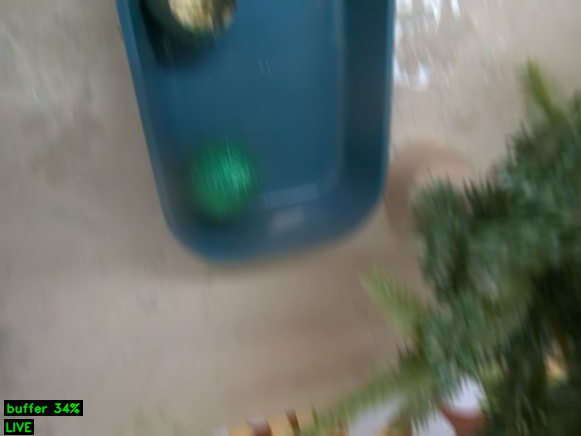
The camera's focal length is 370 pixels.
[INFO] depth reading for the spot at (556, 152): 14.9 cm.
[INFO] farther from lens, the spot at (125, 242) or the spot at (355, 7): The spot at (125, 242).
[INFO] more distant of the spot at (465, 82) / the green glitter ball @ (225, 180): The spot at (465, 82).
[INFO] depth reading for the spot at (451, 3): 30.3 cm.
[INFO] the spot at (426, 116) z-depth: 34.6 cm.
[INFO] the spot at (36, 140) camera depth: 28.6 cm.
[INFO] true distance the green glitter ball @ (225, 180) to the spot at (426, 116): 20.3 cm.
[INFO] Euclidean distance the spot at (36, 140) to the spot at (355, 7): 24.8 cm.
